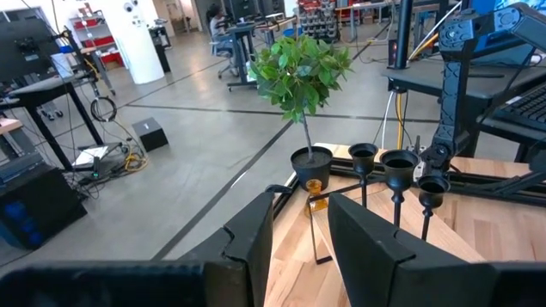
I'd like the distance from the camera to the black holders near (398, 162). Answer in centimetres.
The black holders near (398, 162) sits about 24.8 centimetres away.
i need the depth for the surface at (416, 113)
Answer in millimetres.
Close to 3069 millimetres.
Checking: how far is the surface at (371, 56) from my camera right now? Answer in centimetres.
524.7 centimetres from the camera.
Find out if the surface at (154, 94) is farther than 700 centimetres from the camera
No.
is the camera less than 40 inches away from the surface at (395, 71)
No.
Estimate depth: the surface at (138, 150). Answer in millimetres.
Depth: 3321 millimetres.
